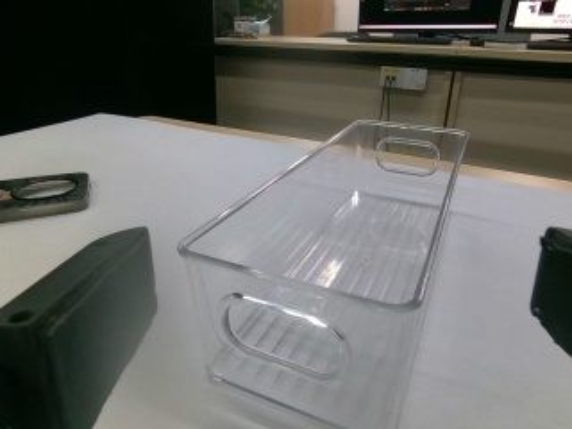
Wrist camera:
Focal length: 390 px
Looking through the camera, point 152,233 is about 32.5 cm away.
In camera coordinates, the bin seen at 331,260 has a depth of 28.2 cm.
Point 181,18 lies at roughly 138.9 cm from the camera.
